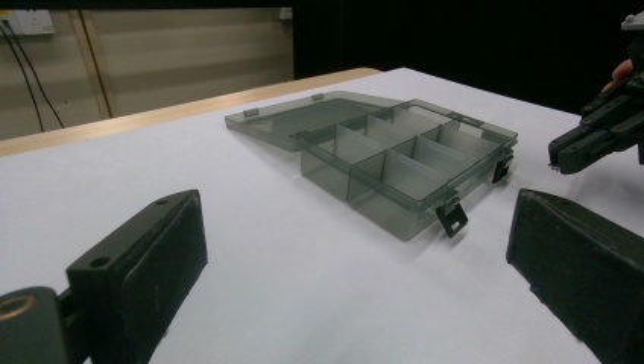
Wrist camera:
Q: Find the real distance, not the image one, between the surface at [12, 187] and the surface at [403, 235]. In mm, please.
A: That's roughly 325mm.
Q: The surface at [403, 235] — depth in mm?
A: 252mm or so.
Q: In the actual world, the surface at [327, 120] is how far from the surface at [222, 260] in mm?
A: I get 262mm.
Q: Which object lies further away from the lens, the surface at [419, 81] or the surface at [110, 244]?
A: the surface at [419, 81]
